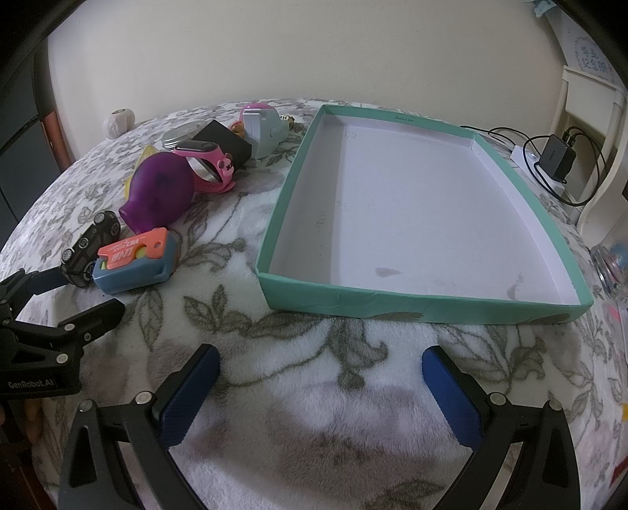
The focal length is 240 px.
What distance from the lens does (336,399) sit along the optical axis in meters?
0.097

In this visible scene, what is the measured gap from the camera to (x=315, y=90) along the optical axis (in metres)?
0.422

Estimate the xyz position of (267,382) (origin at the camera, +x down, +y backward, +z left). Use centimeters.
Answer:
(4.9, -10.2, 2.3)

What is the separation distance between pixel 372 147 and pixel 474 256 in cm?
17.0

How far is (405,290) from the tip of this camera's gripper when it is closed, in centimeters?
5.6

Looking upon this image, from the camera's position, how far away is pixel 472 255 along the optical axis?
0.145 m

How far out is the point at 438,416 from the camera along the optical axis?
8.9 cm

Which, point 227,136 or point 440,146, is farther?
point 440,146

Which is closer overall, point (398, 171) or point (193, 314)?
point (193, 314)

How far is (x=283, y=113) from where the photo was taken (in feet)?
1.096

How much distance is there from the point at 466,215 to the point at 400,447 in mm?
179

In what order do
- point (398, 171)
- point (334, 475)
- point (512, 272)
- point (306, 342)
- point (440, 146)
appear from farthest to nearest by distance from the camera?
point (440, 146)
point (398, 171)
point (512, 272)
point (306, 342)
point (334, 475)

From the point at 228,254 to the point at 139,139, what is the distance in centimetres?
50.0

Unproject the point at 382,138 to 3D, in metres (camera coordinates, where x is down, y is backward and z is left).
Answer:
(-0.173, -0.260, -0.080)

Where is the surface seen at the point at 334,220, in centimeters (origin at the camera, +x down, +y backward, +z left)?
(-3.8, -16.3, -1.1)

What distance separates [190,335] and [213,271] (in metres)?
0.044

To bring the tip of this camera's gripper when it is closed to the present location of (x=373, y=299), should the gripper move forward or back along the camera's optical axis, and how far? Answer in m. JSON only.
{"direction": "back", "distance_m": 0.029}

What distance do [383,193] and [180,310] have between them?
0.170 metres

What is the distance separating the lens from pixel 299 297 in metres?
0.107

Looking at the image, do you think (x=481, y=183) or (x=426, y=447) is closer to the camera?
(x=426, y=447)

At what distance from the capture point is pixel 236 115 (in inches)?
14.10

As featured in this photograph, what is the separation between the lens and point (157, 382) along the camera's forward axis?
0.317ft

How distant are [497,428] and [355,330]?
82mm

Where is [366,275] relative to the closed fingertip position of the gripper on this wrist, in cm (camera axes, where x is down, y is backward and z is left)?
(-3.7, -0.6, -2.6)

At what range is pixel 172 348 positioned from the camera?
0.109 meters

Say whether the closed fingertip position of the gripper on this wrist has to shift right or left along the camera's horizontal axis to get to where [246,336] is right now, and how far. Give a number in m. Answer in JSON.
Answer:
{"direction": "left", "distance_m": 0.037}

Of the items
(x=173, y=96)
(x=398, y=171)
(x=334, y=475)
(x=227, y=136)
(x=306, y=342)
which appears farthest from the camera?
(x=173, y=96)
